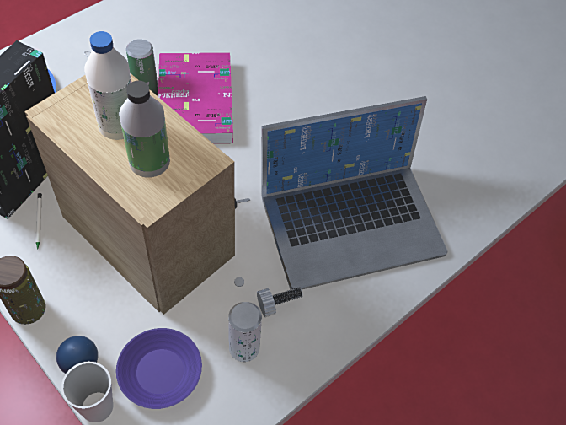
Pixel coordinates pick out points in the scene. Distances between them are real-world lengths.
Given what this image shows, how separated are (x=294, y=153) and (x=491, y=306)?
108.5 cm

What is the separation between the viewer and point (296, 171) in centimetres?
142.2

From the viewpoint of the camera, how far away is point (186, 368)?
1.266 m

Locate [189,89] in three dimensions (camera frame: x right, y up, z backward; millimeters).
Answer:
(-194, 256, -1565)

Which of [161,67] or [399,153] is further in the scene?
[161,67]

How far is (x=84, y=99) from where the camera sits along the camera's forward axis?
3.942 feet

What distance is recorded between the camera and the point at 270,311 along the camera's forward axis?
4.275ft

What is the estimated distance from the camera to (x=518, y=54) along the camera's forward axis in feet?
5.660

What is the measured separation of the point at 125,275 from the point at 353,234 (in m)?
0.430

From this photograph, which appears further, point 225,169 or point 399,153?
point 399,153

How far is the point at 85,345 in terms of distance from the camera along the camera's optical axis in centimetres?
122.2

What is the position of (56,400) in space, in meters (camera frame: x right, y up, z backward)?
(-0.596, -0.496, -1.983)

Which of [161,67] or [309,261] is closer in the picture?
[309,261]

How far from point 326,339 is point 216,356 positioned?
0.194 metres

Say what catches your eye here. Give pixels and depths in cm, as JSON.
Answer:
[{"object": "plate", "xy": [158, 368], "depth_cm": 126.7}, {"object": "box", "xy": [1, 128], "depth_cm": 127.1}, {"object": "bottle", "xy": [107, 83], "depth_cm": 105.5}, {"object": "pen", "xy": [39, 219], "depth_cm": 140.8}]

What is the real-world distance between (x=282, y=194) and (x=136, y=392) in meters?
0.469

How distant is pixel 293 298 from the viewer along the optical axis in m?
1.330

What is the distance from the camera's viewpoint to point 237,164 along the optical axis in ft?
4.955
